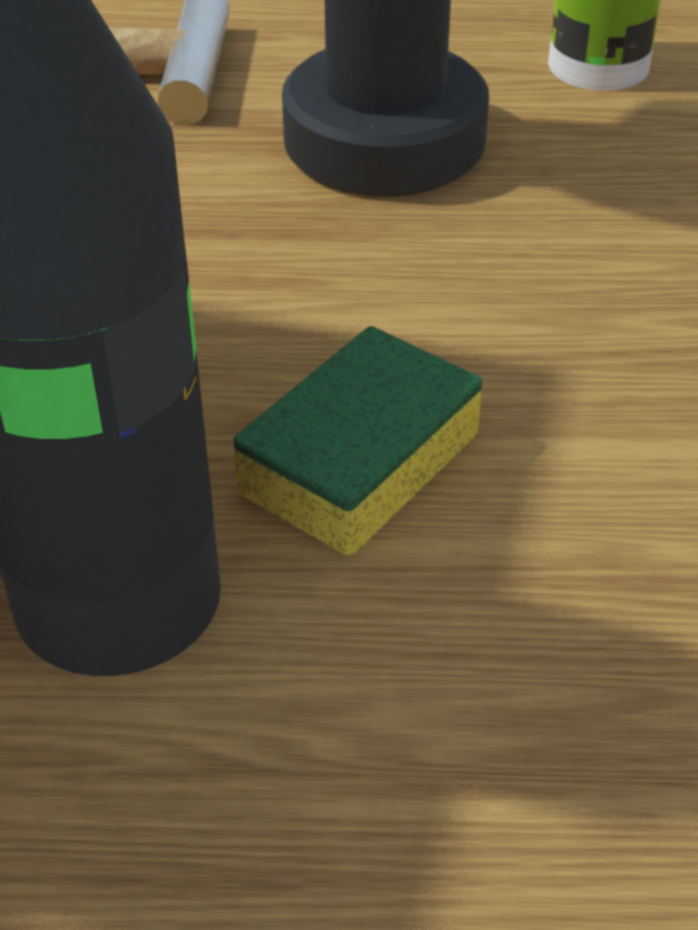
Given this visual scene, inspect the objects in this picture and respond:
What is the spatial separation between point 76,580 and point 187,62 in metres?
0.39

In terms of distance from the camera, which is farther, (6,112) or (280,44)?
(280,44)

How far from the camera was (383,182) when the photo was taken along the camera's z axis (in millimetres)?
679

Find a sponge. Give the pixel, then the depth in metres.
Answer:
[357, 438], 0.517 metres

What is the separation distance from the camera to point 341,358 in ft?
1.81

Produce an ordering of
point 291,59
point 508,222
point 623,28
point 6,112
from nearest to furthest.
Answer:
point 6,112 < point 508,222 < point 623,28 < point 291,59

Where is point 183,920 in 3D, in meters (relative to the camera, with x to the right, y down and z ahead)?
(-0.050, 0.137, 0.411)

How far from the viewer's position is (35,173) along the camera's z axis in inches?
13.46

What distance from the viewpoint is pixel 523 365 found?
59.5cm

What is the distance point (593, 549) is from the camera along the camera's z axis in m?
0.52

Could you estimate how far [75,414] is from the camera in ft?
1.28

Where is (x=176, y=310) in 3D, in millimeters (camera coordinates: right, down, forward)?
(-50, -45, 396)

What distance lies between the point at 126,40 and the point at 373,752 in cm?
46.8

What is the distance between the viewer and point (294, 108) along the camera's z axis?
686 millimetres

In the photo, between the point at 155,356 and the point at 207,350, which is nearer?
the point at 155,356

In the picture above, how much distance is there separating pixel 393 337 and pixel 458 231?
129 mm

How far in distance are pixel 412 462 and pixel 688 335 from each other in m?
0.17

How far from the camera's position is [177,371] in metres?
0.41
